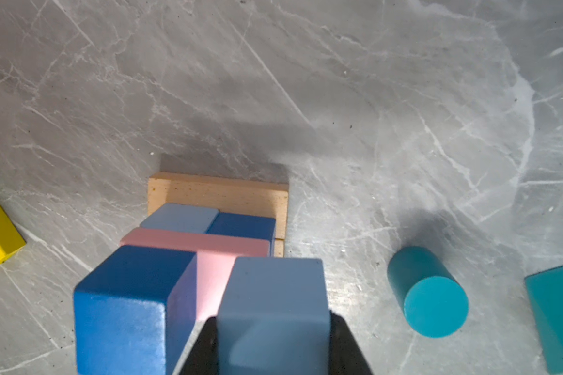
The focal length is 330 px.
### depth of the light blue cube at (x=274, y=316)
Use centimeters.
Approximately 8.6 centimeters.

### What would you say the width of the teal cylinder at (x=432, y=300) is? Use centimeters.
I'd estimate 2.7 centimeters.

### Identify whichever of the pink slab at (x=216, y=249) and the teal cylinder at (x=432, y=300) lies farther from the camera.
The farther one is the teal cylinder.

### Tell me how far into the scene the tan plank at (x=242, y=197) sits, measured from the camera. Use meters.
Roughly 0.170 meters from the viewpoint.

